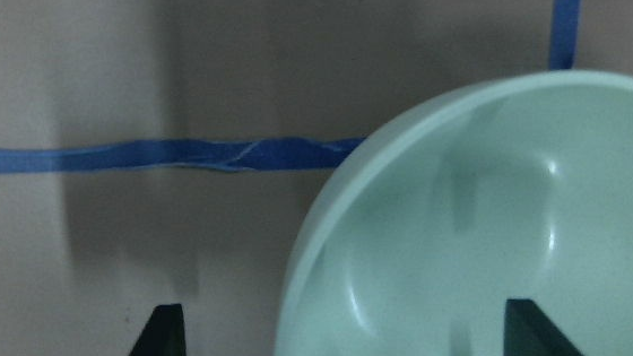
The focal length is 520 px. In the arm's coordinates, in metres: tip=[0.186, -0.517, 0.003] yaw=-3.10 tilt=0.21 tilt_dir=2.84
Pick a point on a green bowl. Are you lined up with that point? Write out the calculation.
Green bowl: pixel (504, 190)
Where the gripper would land: (341, 313)
Error right in the picture: about 0.056 m
Error up in the picture: about 0.034 m
Picture right, in the arm's axes = (cos(yaw), sin(yaw)) = (cos(-3.10), sin(-3.10)) = (-0.999, -0.042)
Picture up, in the arm's axes = (-sin(yaw), cos(yaw)) = (0.042, -0.999)
Move = error right * picture right + error up * picture up = 0.056 * (-0.999, -0.042) + 0.034 * (0.042, -0.999) = (-0.055, -0.036) m
Goal = tip + move = (0.186, -0.517) + (-0.055, -0.036) = (0.131, -0.553) m
Distance to move = sqrt((-0.055)^2 + (-0.036)^2) = 0.066 m
Lined up (within 0.02 m)? 0.066 >= 0.02, so no
